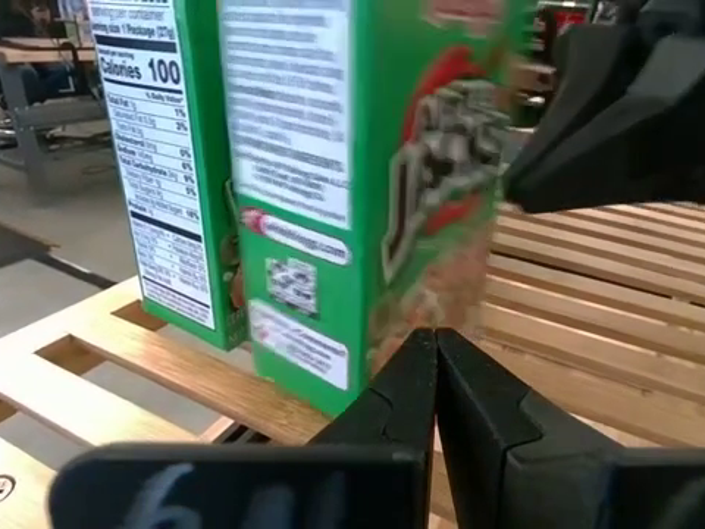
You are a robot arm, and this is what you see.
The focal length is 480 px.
Question: How far does the camera sit from the point at (303, 274)? Use a full sentence.
Answer: The range from the camera to the point at (303, 274) is 0.118 metres.

Question: Less than 0.3 metres between the lens and the point at (11, 495)?
Answer: Yes.

Question: Between the point at (141, 313) and the point at (135, 53), what's closest to the camera? Use a full sentence.
Answer: When the point at (141, 313) and the point at (135, 53) are compared by distance to the camera, the closer is the point at (135, 53).

Question: Could you check which is nearer to the camera, the point at (670, 31) or the point at (169, 96)? Use a full sentence.
Answer: In the depth comparison of the point at (670, 31) and the point at (169, 96), the closer one is the point at (169, 96).

Question: How much distance separates the camera from the point at (629, 44)? Use a full sentence.
Answer: Along the camera's viewing axis, the point at (629, 44) is 0.159 metres out.

Question: Estimate how far the point at (303, 274) lies from the point at (141, 313) in the physical scene. Use a full sentence.
Answer: From the point at (141, 313) to the point at (303, 274) it is 0.090 metres.

